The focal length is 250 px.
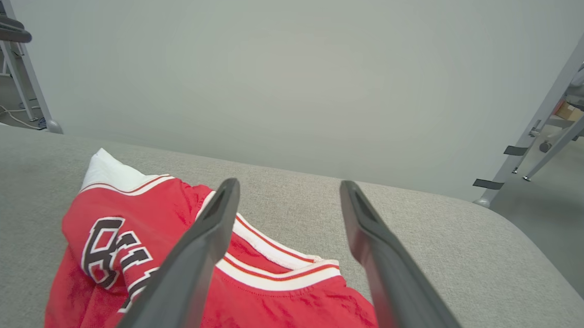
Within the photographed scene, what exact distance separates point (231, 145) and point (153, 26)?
1.011 feet

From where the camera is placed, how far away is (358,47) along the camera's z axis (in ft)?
1.602

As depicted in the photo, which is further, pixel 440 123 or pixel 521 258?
pixel 440 123

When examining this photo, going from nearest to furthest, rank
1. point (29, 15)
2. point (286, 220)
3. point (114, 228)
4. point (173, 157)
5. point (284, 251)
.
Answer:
point (114, 228)
point (284, 251)
point (286, 220)
point (173, 157)
point (29, 15)

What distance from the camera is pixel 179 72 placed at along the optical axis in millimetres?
557

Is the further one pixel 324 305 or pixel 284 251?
pixel 284 251

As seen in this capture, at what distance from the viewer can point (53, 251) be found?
213 mm

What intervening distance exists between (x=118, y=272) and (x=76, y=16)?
2.087 feet

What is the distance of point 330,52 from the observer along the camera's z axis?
19.64 inches

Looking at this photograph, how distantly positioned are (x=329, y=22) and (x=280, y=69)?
12.8 centimetres

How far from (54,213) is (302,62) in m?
0.460

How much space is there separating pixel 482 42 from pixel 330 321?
534 millimetres

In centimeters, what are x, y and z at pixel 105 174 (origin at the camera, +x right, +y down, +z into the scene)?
(-21.3, 1.2, 27.6)

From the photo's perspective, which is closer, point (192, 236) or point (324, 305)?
point (192, 236)

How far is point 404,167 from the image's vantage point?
61.4 cm

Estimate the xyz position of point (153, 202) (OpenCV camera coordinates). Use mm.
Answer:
(-150, 42, 267)

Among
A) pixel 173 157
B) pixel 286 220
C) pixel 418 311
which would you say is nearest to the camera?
pixel 418 311

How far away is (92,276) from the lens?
0.172 metres

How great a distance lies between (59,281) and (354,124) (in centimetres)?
53.5

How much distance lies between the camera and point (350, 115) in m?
0.562

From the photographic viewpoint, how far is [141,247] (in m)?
0.171

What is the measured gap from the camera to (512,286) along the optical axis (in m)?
0.268

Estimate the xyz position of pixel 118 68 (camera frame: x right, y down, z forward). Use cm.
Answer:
(-41.0, -22.7, 56.9)
